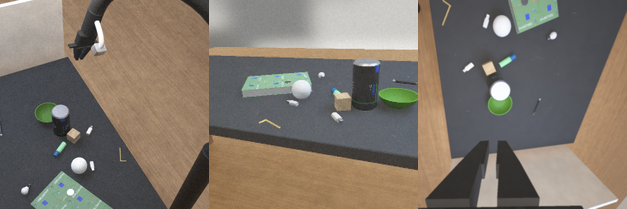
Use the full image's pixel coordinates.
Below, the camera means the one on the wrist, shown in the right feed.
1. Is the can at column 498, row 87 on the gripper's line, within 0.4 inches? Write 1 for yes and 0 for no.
0
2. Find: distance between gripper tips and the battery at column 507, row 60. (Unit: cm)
37.3 centimeters.
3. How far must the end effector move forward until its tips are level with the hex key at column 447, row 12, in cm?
31.2 centimeters.
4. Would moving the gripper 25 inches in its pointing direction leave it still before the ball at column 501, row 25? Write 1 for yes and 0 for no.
0
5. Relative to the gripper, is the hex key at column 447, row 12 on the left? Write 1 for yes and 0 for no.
1
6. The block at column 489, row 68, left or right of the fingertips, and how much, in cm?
Left by 4.1 centimeters.
